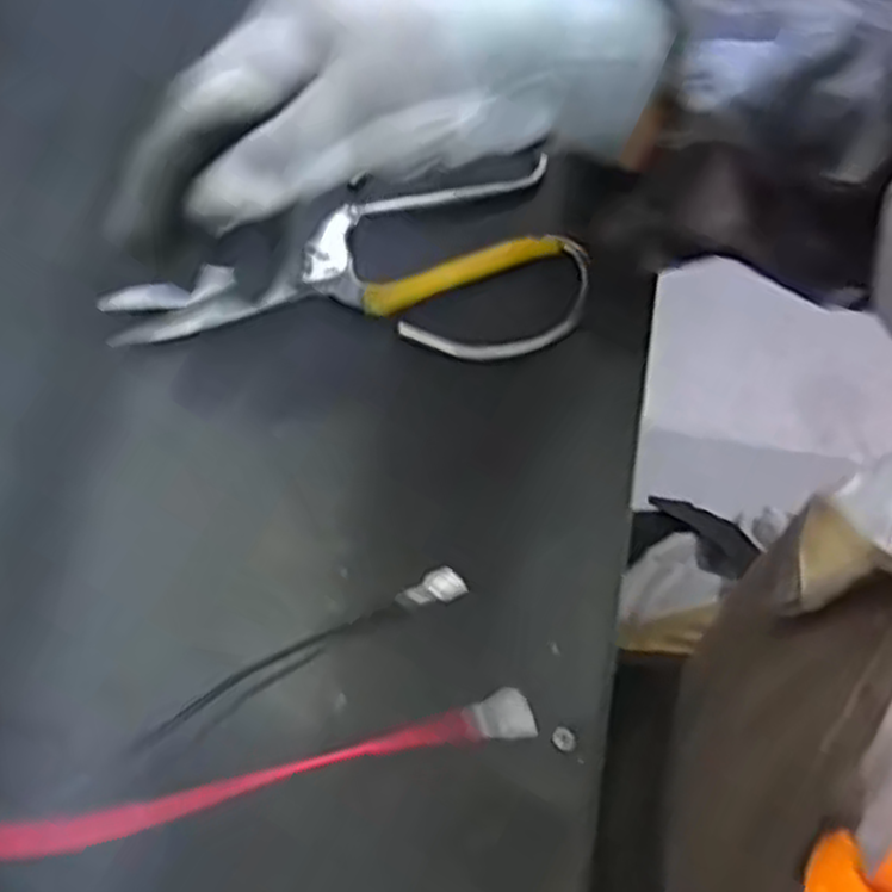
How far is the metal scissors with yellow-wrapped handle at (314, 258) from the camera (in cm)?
40.4
